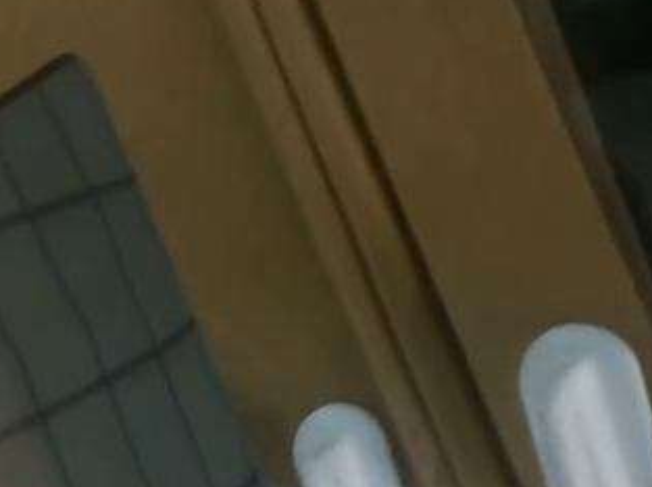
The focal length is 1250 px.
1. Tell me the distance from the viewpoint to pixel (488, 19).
0.175 meters
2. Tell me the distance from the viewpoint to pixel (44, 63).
0.210 meters
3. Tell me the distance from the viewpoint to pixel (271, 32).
0.189 meters
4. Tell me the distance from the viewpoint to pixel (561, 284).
0.174 meters
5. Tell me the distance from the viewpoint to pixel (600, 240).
0.171 meters
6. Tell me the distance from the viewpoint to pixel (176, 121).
0.200 meters
